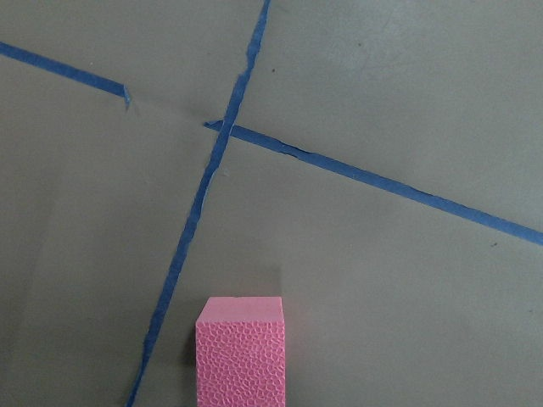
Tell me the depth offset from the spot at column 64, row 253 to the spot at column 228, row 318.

-0.056 m

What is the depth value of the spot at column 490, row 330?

0.328 m

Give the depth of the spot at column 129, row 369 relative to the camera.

0.328 m

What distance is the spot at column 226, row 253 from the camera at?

0.326 m

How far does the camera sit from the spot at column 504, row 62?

0.322 m

